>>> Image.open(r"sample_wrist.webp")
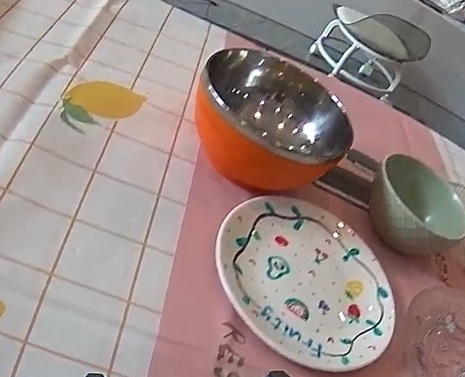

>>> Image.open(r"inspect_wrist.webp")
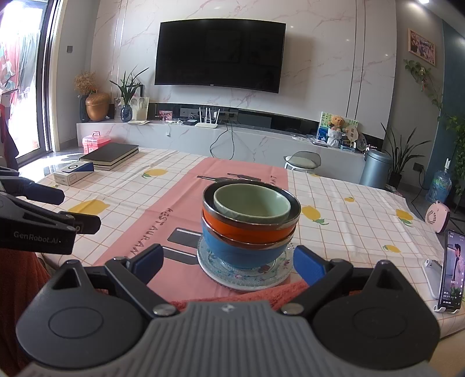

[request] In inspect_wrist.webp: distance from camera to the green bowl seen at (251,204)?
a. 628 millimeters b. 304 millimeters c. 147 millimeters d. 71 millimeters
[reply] b
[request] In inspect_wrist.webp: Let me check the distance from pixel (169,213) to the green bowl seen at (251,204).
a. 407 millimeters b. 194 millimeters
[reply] b
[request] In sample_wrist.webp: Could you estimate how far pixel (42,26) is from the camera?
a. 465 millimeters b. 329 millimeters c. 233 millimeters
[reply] a
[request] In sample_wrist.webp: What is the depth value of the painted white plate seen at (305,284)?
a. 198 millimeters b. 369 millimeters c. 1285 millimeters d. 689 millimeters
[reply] b
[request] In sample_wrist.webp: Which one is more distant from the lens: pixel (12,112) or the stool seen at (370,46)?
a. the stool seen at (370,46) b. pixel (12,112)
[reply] a
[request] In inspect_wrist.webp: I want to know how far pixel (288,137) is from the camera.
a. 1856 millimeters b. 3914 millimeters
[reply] a
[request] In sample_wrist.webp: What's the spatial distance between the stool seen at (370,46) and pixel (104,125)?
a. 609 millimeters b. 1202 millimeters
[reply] b
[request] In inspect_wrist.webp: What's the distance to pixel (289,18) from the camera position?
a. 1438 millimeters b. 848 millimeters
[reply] a
